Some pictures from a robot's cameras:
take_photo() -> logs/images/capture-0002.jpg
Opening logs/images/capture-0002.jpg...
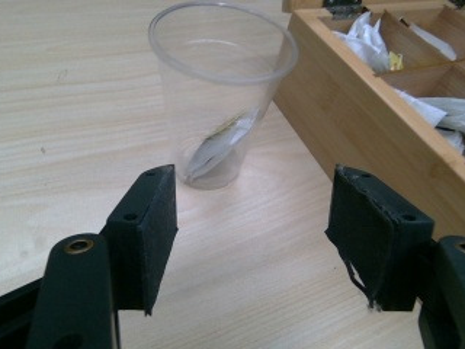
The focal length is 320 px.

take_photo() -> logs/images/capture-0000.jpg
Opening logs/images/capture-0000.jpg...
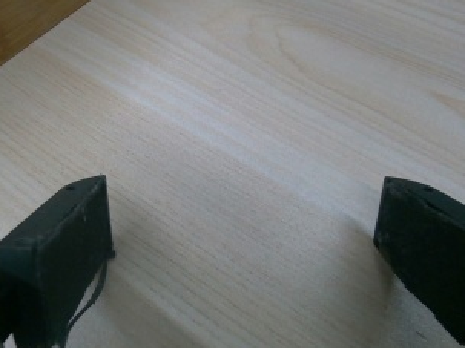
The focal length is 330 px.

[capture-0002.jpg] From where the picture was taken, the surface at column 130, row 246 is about 0.071 metres away.
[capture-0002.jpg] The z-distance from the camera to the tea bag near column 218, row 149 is 0.173 metres.
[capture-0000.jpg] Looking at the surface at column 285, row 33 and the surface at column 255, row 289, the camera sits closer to the surface at column 255, row 289.
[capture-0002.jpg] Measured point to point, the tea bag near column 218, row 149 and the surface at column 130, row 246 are 0.108 metres apart.
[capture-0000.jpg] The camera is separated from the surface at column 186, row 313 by 0.097 metres.
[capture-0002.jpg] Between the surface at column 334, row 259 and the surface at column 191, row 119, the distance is 0.120 metres.
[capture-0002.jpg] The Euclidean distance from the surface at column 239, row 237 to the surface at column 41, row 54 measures 0.235 metres.
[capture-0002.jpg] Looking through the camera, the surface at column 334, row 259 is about 0.193 metres away.
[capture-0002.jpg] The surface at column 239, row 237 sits 0.192 metres from the camera.
